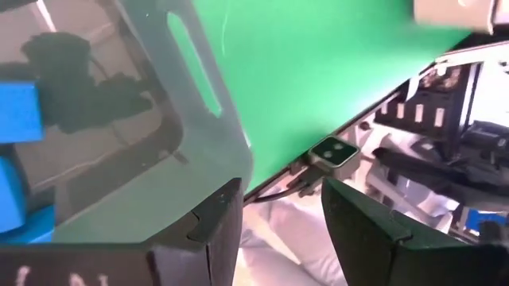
Lining up the fingers on the block at column 21, row 128 means moving them 129 millimetres to the left and 19 millimetres up.
For the fingertips to be even with the block at column 21, row 128, the arm must advance 27 millimetres.
